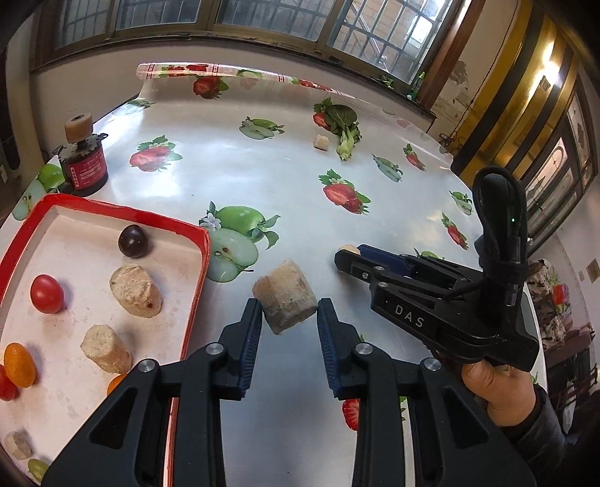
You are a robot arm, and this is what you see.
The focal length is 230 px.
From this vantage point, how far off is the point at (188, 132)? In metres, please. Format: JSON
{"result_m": 0.307}
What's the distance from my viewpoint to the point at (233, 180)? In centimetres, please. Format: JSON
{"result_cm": 26.4}
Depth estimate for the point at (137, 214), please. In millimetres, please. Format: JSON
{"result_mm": 163}
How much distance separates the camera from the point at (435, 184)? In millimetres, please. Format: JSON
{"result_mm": 489}
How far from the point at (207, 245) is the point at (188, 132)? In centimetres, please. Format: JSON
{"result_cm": 24.4}
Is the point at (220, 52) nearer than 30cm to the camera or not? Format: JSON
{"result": false}
